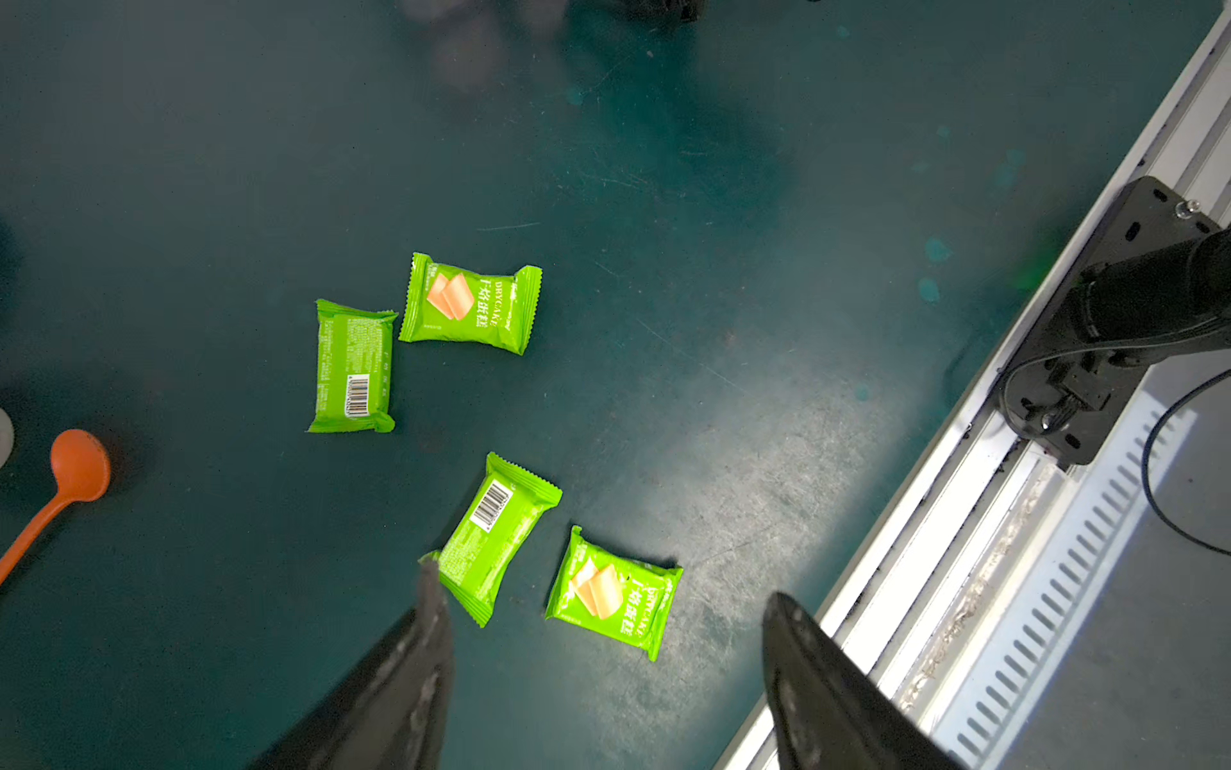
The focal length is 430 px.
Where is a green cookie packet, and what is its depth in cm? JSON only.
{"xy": [356, 332], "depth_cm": 27.5}
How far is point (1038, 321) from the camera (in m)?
0.297
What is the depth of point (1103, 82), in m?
0.323
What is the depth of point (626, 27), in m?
0.320
